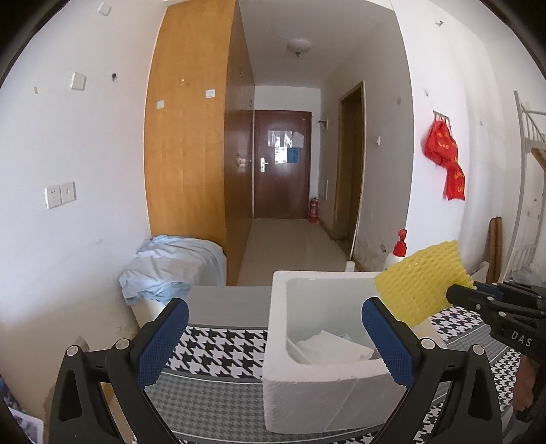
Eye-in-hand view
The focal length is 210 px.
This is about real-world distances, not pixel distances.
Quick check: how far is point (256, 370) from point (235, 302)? Approx. 19.9 centimeters.
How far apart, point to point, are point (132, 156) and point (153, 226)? Approx. 53.6 centimeters.
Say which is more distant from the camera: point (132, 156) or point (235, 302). Point (132, 156).
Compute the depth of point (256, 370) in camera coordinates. Approx. 29.6 centimeters.
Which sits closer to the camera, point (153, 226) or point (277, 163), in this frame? Point (153, 226).
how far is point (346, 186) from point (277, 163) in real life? Approx. 147.4 centimeters.
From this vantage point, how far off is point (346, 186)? Approx. 268.9 centimeters.
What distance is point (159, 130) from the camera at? Approx. 112.1 centimeters.
